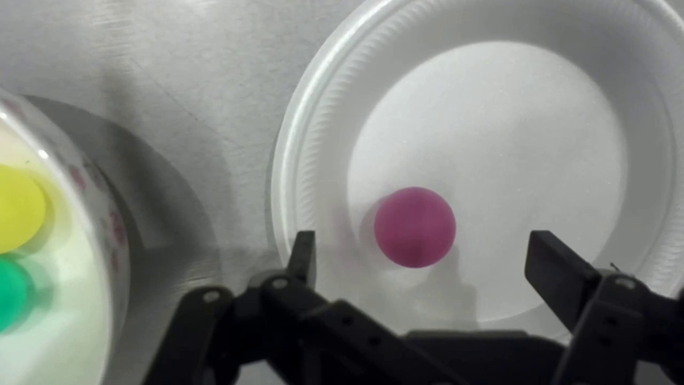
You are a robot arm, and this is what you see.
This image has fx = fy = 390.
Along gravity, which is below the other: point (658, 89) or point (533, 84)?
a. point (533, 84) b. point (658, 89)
a. point (533, 84)
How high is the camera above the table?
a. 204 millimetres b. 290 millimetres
a. 204 millimetres
